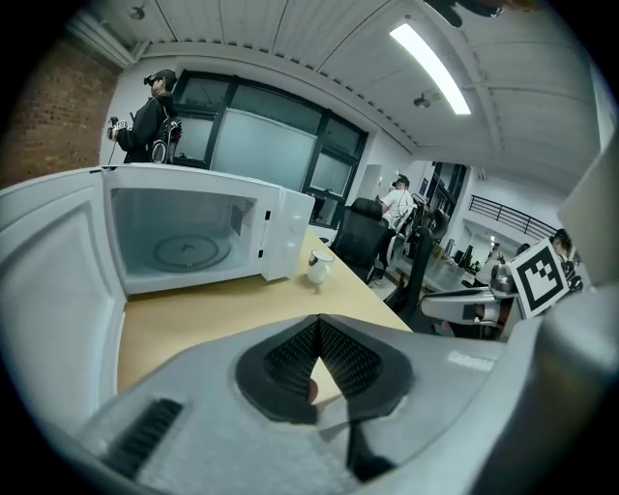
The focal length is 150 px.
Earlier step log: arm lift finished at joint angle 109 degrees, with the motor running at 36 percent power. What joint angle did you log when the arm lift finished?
109 degrees
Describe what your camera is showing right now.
A gripper is held over a wooden-coloured tabletop with an open white microwave and a white cup on it, in an office-like room with people in the background.
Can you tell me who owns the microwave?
No, the photo doesn't show who owns it.
Along the viewing direction, how far away is the cup at (x=318, y=269)?
0.44 m.
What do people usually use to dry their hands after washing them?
A towel
Estimate the distance between the camera and the spot at pixel (x=435, y=157).
2.16 m.
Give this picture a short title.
Open Microwave in a Busy Workspace
Which object lies further away from the lens, the spot at pixel (x=389, y=134) or the spot at pixel (x=272, y=224)?
The spot at pixel (x=389, y=134).
